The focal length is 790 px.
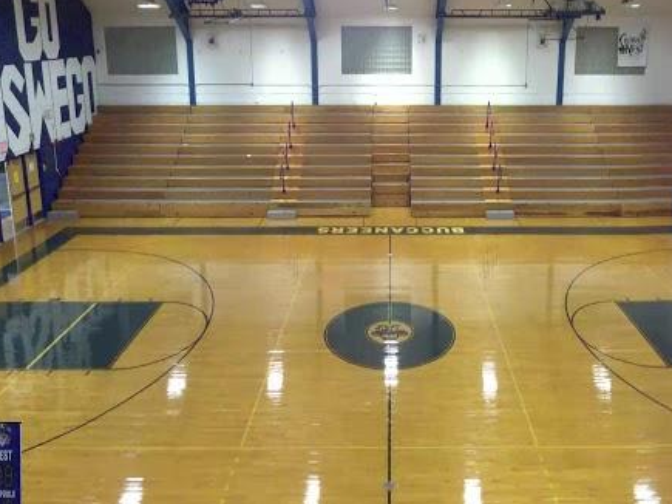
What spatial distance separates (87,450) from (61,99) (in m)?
13.4

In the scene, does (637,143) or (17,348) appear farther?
(637,143)

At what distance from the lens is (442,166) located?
797 inches

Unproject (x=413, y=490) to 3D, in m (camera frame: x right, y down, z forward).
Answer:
(0.74, 2.27, 7.48)

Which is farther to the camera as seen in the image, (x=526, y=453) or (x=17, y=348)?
(x=17, y=348)

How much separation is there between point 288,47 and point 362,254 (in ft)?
28.6

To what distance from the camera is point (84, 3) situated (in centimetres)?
2144

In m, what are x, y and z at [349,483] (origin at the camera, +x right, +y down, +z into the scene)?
(0.14, 2.24, 7.66)

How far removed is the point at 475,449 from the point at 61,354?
233 inches

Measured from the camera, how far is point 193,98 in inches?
885

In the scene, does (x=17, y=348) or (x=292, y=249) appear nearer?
(x=17, y=348)

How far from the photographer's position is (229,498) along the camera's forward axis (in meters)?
7.49

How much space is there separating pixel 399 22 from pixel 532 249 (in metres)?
8.89

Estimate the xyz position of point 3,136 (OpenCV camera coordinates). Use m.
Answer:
(-6.89, -2.39, 17.03)

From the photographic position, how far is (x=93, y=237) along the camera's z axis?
17462 mm

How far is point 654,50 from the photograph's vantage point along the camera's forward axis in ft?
69.6

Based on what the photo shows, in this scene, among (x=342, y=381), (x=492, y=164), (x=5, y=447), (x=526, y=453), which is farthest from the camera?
(x=492, y=164)

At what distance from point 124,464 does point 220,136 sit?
14.3 metres

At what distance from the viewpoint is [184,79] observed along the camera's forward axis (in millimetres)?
22390

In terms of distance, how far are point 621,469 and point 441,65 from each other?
15874 millimetres

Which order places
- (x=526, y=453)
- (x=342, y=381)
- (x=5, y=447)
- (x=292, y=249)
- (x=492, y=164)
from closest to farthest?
1. (x=5, y=447)
2. (x=526, y=453)
3. (x=342, y=381)
4. (x=292, y=249)
5. (x=492, y=164)

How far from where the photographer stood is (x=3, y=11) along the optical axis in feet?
55.6

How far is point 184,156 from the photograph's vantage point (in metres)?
20.8
